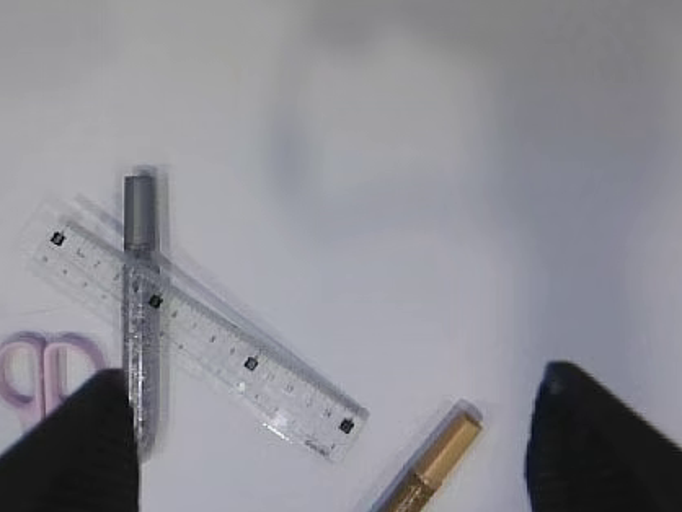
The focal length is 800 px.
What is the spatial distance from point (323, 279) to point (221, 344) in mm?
54

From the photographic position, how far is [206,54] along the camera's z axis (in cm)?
34.8

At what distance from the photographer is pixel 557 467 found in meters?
0.108

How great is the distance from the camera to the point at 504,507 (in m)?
0.351

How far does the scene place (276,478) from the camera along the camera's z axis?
366 millimetres

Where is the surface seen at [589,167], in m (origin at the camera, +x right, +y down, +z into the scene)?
(0.102, -0.037, 0.328)

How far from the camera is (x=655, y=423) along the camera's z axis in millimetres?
337

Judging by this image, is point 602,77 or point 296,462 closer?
point 602,77

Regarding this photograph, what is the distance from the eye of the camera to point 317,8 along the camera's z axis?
338mm

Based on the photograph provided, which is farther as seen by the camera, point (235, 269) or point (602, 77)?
point (235, 269)

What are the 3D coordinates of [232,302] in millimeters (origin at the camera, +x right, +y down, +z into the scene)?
(-49, 21, 361)

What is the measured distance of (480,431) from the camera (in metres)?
0.348

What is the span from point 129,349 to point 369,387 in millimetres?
107

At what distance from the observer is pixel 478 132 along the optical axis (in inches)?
13.13

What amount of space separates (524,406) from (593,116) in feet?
0.409

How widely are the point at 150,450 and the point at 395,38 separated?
21.6 cm

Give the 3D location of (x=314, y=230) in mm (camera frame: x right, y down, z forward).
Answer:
(-12, -11, 350)

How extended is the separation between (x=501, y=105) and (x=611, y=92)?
1.70 inches

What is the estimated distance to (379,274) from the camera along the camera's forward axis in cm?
34.7

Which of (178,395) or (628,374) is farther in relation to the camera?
(178,395)

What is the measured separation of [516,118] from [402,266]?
79mm
